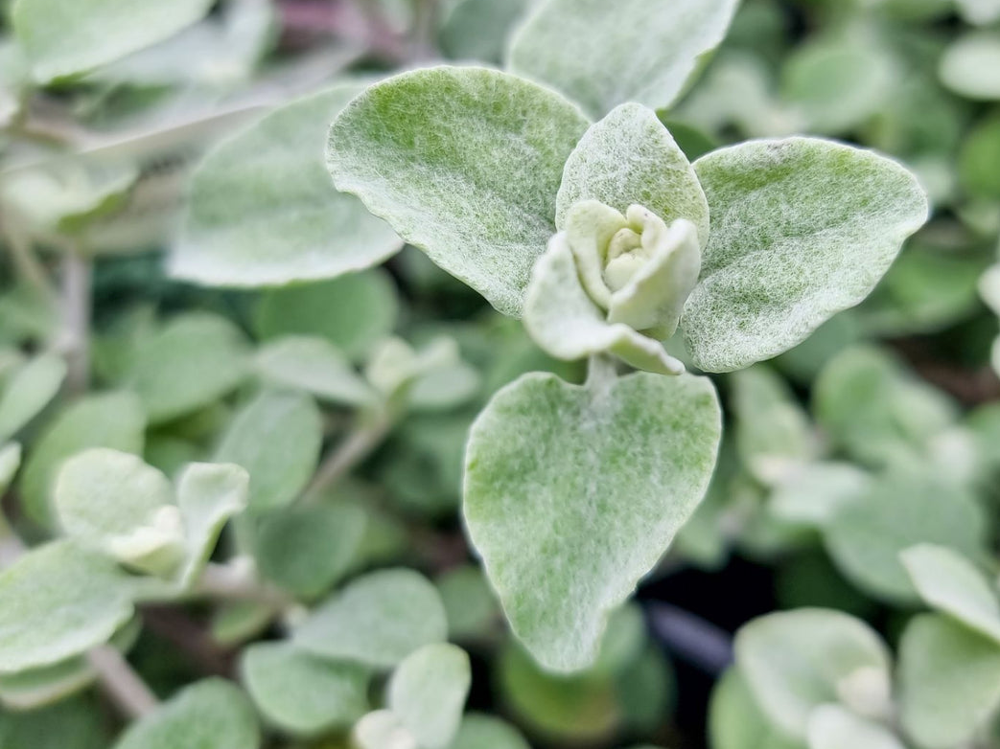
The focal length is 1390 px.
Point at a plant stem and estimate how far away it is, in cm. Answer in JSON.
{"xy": [78, 318], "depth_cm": 16.8}
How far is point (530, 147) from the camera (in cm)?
12.4
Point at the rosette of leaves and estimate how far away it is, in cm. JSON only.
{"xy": [611, 305], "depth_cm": 11.4}
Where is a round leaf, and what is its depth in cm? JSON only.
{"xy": [584, 498], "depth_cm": 11.7}
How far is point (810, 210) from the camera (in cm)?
11.9
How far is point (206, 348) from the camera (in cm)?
16.3
